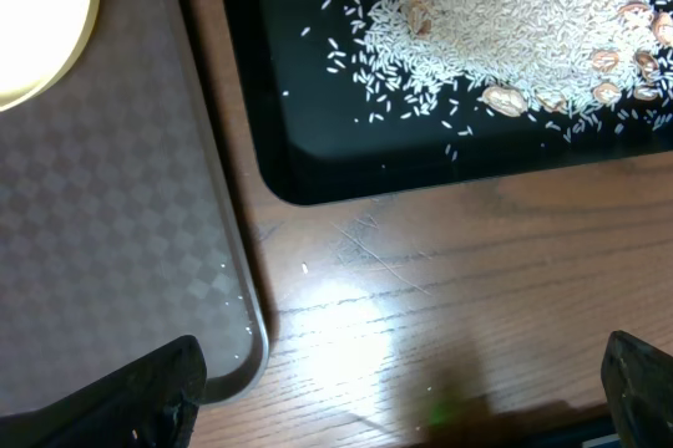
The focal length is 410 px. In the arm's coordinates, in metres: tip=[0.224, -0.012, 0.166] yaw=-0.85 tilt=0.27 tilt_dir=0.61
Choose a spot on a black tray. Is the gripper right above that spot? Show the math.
Black tray: pixel (330, 159)
Spot straight below the gripper: (388, 231)
Offset right in the image ≈ -0.037 m
Offset up in the image ≈ 0.047 m
Image right, in the arm's axes = (cos(yaw), sin(yaw)) = (cos(-0.85), sin(-0.85)) = (0.660, -0.751)
Image up, in the arm's axes = (-sin(yaw), cos(yaw)) = (0.751, 0.660)
Move = offset right · image right + offset up · image up = -0.037 · (0.660, -0.751) + 0.047 · (0.751, 0.660) = (0.011, 0.059) m
New position = tip + move = (0.224, -0.012) + (0.011, 0.059) = (0.235, 0.047) m
Distance to move = √(0.011² + 0.059²) = 0.060 m
Lined up (within 0.02 m)? 0.060 ≥ 0.02, so no
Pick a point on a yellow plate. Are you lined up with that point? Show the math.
Yellow plate: pixel (45, 25)
Spot straight below the gripper: (388, 231)
Offset right in the image ≈ -0.203 m
Offset up in the image ≈ 0.125 m
Image right, in the arm's axes = (cos(yaw), sin(yaw)) = (cos(-0.85), sin(-0.85)) = (0.660, -0.751)
Image up, in the arm's axes = (-sin(yaw), cos(yaw)) = (0.751, 0.660)
Move = offset right · image right + offset up · image up = -0.203 · (0.660, -0.751) + 0.125 · (0.751, 0.660) = (-0.040, 0.235) m
New position = tip + move = (0.224, -0.012) + (-0.040, 0.235) = (0.184, 0.223) m
Distance to move = √((-0.040)² + 0.235²) = 0.238 m
Lined up (within 0.02 m)? 0.238 ≥ 0.02, so no
